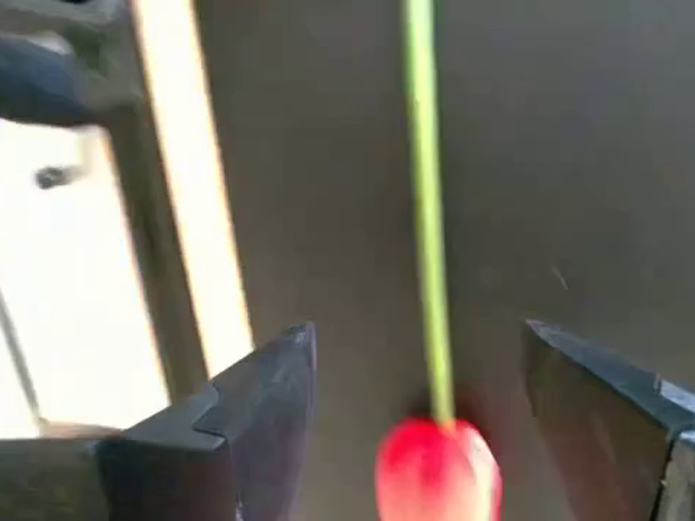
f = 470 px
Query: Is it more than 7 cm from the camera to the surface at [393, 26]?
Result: Yes.
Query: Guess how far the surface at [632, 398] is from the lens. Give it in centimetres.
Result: 6.6
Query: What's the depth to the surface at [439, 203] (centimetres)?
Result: 12.5
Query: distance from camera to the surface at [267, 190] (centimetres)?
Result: 14.4
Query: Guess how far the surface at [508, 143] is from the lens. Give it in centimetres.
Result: 11.4
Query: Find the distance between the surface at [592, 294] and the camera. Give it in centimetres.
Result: 11.6
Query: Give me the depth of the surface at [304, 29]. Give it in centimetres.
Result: 12.5
